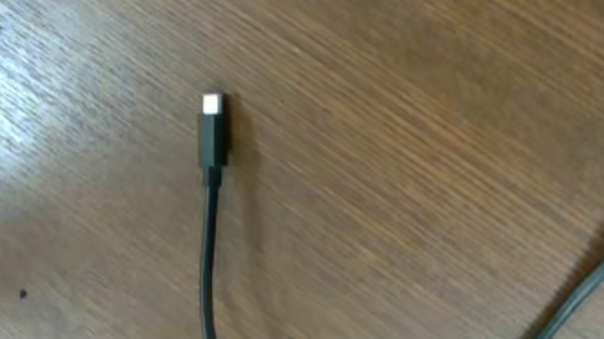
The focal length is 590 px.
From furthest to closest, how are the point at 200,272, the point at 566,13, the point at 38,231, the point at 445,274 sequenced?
the point at 38,231
the point at 200,272
the point at 445,274
the point at 566,13

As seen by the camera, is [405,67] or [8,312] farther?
[8,312]

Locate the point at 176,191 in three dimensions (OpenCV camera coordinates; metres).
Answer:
(-0.045, 0.008, 0.218)

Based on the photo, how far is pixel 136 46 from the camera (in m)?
0.213

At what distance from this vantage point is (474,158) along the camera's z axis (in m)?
0.180

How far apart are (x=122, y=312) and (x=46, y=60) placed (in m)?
0.101

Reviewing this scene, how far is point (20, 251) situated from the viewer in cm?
24.8

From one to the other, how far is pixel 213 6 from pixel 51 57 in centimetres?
7.0

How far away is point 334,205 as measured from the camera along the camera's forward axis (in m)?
0.198

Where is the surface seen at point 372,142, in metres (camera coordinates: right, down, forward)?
(0.023, -0.009, 0.190)

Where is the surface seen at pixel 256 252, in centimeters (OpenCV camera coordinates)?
(-1.6, 3.0, 21.2)

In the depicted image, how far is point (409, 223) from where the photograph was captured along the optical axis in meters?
0.191

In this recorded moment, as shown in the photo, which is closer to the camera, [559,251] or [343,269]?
[559,251]

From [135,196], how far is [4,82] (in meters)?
0.071

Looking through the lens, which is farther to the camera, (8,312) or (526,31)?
(8,312)

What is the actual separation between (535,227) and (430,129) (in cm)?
4.4

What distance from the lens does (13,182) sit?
0.796 feet

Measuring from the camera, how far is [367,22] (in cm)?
18.4

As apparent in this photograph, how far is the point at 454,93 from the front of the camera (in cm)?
17.9

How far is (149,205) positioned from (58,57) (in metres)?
0.066

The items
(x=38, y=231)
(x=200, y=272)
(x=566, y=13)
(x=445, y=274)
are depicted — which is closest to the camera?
(x=566, y=13)

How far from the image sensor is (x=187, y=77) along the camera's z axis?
0.208m

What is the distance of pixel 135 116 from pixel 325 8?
0.268 ft
